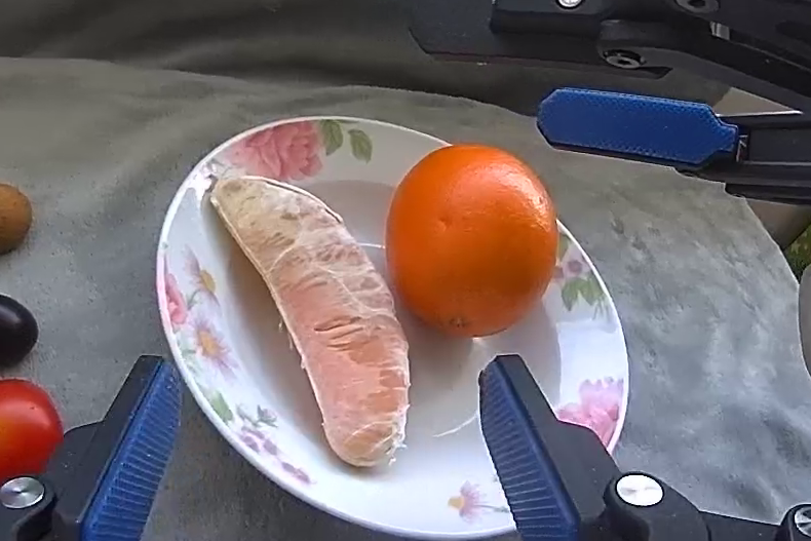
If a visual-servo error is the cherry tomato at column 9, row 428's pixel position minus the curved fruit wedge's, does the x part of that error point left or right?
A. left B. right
A
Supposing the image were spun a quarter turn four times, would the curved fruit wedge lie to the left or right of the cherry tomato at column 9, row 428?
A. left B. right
B
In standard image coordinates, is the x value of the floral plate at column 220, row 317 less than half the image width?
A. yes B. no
A
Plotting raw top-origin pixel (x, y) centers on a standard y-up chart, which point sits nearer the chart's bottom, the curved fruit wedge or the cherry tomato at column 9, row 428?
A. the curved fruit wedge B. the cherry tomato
A
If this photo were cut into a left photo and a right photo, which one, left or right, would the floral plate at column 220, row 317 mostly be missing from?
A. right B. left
A
